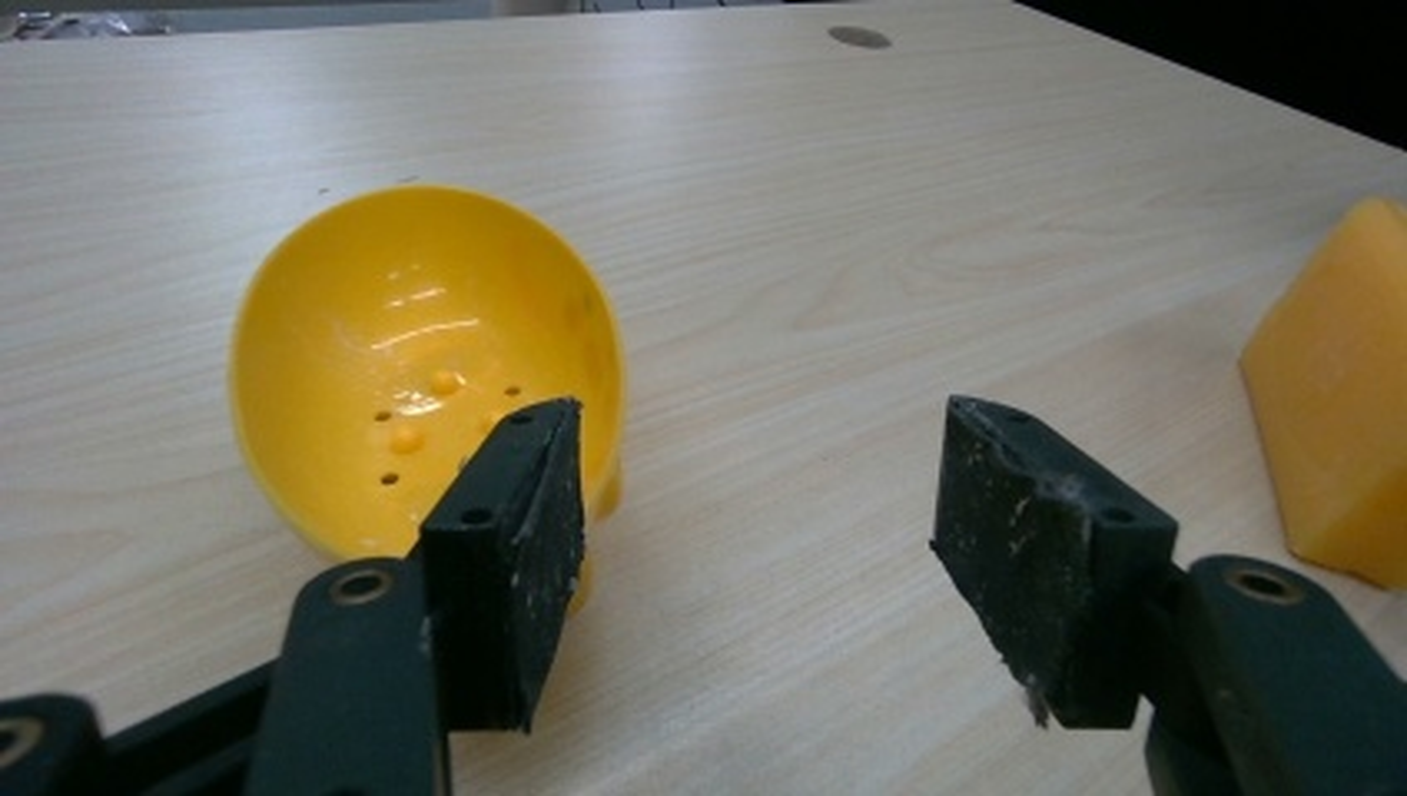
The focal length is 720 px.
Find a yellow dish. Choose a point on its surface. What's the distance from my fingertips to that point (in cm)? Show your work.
Where the fingertips would meet: pixel (765, 446), depth ≈ 11.4 cm
Yellow dish: pixel (426, 320), depth ≈ 19.0 cm
Ahead = object depth − fingertip depth = 19.0 − 11.4 = 7.6 cm
Right of the fingertips ≈ -8.3 cm
Down from the fingertips ≈ -2.8 cm
Total distance = √(ahead² + right² + down²) = √(7.6² + (-8.3)² + (-2.8)²) = 11.6 cm
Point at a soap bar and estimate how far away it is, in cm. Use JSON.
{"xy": [1325, 349], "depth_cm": 22.6}
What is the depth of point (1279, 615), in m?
0.06
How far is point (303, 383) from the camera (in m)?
0.16
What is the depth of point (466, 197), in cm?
19.3
